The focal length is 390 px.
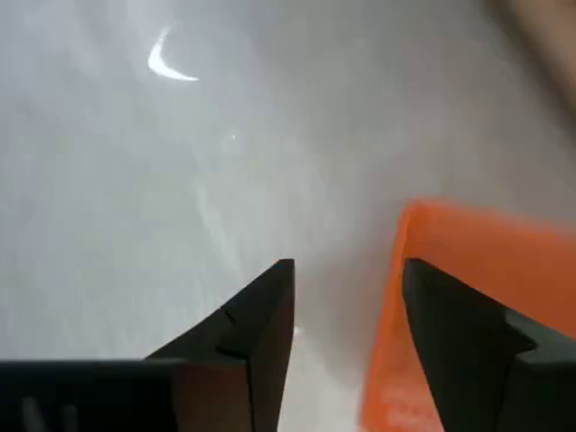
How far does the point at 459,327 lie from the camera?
0.073 m

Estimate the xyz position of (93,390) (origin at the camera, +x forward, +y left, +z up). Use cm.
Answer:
(3.6, 1.7, -1.5)

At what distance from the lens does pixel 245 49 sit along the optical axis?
0.893 ft

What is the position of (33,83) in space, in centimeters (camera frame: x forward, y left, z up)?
(28.5, 17.5, 9.1)

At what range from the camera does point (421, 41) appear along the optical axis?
259mm

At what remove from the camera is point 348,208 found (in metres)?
0.248

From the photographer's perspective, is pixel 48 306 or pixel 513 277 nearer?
pixel 513 277

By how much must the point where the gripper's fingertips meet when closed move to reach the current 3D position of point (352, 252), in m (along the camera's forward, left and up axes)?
(0.136, -0.020, -0.004)

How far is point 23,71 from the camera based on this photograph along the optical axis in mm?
287

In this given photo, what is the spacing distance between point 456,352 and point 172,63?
266 millimetres

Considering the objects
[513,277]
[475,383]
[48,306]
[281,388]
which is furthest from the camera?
[48,306]

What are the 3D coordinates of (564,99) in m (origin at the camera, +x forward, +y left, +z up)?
(0.235, -0.178, 0.075)

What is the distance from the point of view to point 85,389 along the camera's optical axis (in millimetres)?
36

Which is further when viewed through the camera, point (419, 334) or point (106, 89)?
point (106, 89)

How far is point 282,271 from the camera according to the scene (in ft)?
0.312

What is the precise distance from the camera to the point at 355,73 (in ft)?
0.856

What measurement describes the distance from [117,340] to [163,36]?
0.671 feet

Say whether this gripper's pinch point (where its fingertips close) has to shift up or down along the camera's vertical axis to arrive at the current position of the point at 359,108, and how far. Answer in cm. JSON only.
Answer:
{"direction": "up", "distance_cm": 9.0}

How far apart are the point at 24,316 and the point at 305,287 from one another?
0.177 meters

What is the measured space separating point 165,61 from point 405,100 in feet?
0.544

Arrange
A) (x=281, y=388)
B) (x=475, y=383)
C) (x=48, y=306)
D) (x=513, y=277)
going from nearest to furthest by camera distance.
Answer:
(x=475, y=383) < (x=281, y=388) < (x=513, y=277) < (x=48, y=306)

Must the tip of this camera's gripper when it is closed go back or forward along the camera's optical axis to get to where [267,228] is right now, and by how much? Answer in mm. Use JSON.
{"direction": "forward", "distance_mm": 144}

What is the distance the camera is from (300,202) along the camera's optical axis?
0.252 m

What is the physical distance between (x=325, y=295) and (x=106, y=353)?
5.49 inches

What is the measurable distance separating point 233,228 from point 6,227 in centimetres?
14.9

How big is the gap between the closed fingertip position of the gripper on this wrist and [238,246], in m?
0.153

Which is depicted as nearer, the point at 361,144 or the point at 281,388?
the point at 281,388
